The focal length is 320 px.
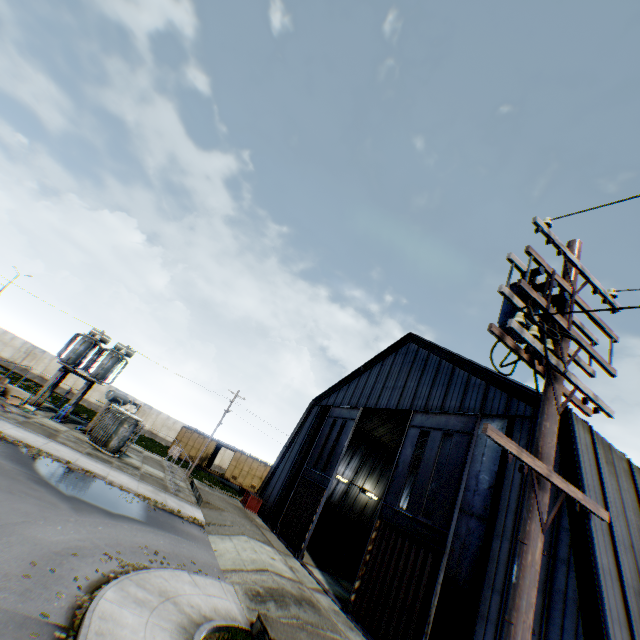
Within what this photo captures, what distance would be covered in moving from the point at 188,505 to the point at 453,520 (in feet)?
55.1

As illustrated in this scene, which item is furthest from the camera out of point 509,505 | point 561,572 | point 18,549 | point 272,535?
point 272,535

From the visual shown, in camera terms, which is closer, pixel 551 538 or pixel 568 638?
pixel 568 638

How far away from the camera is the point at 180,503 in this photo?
68.2 ft

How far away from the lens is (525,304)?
471 centimetres

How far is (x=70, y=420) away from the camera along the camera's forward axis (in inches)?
1102

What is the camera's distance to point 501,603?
35.7 feet

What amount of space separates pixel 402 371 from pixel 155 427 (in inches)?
1480

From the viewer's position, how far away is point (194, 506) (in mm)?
21844

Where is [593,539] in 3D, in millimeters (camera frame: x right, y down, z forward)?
(8286, 6650, 9695)

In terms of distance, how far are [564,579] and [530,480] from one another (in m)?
10.1

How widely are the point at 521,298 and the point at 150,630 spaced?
11528 mm

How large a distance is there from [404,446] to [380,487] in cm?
1975

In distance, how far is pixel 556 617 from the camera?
379 inches

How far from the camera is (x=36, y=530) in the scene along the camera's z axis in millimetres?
10141

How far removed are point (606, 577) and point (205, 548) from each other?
638 inches

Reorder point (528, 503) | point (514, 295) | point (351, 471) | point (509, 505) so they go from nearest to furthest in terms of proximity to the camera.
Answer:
point (528, 503) → point (514, 295) → point (509, 505) → point (351, 471)

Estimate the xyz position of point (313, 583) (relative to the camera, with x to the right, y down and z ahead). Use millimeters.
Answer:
(-347, 14050, 17062)

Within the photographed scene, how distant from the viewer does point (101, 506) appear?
14.5m

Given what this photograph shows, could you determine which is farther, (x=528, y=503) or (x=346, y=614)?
(x=346, y=614)

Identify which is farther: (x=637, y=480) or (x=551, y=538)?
(x=637, y=480)

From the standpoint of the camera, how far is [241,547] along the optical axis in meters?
17.5

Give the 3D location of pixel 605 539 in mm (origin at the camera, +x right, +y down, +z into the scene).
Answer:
(9180, 7058, 10289)
